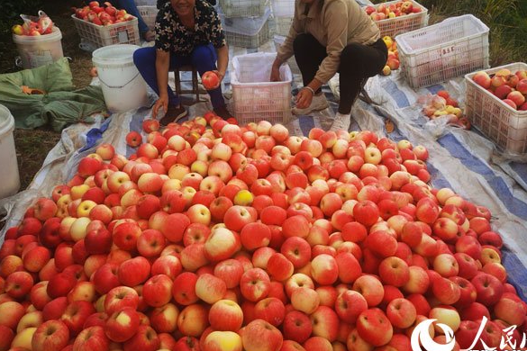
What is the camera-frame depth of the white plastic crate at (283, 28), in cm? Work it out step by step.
Edges: (283, 17), (283, 36)
Actual size across the line of sight ≈ 20.7 cm
Size in the image = 36 − 17 = 19 px
Focal length ≈ 450 px
Distance from the camera = focal length × actual size / size in the image = 450 × 20.7 / 19 = 490.3 cm
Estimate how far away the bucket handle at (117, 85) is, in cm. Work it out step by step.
Edges: (100, 84), (140, 77)
Actual size across the line of sight ≈ 35.6 cm
Size in the image = √((140 − 100)² + (84 − 77)²) = 41 px
Distance from the camera = focal length × actual size / size in the image = 450 × 35.6 / 41 = 390.7 cm
